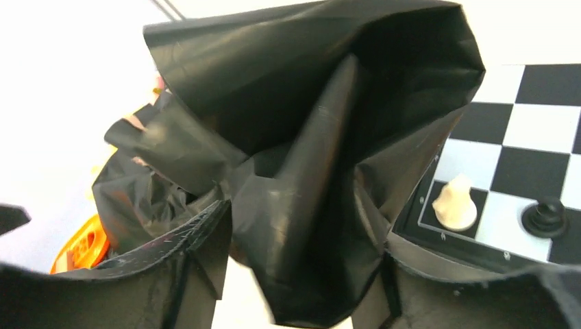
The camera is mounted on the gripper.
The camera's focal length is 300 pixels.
Where does the orange toy track at (x=83, y=251) sit laterally compared with the fingertips? (Unit: inches)
11.9 left

Is the black pawn at (x=545, y=223) positioned to the left or right of the gripper in this frame?
right

if the hand moves 2in straight ahead, does it still fall short of the orange toy track at (x=83, y=251)
True or false?
true

